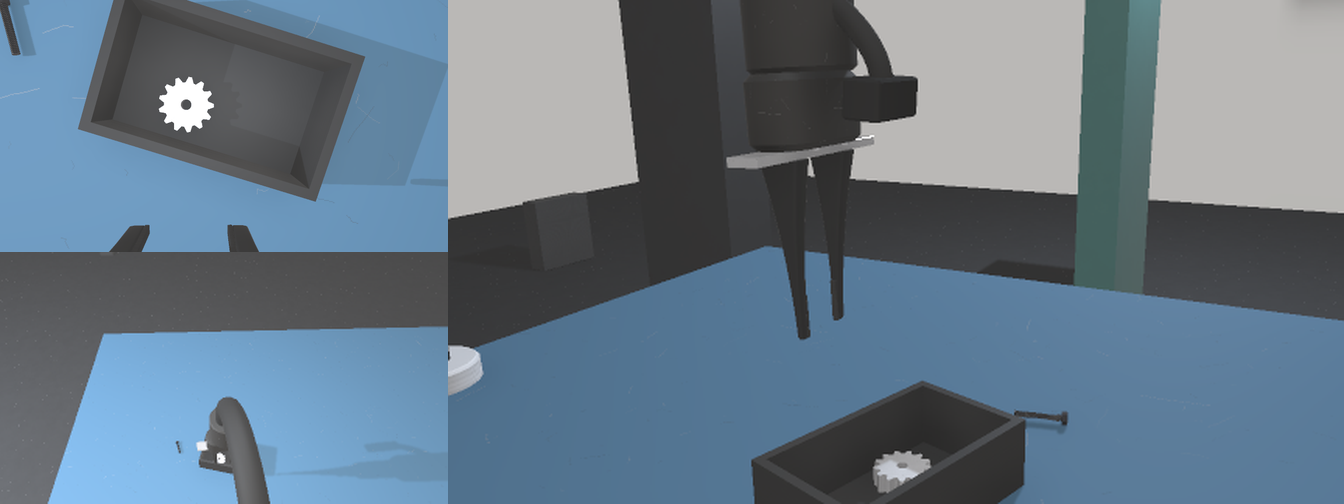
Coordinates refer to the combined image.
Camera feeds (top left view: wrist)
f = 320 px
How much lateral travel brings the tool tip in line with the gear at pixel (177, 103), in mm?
left by 14 millimeters
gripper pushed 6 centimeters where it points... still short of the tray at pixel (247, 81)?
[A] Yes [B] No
[A] Yes
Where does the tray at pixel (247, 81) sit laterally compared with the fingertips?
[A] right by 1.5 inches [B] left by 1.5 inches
[A] right by 1.5 inches
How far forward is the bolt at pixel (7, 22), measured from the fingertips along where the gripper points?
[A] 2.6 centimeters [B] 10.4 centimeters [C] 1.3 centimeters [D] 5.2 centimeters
[B] 10.4 centimeters
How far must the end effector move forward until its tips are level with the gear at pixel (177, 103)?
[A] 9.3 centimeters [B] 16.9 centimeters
[A] 9.3 centimeters
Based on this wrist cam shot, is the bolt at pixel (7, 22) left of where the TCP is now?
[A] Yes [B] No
[A] Yes
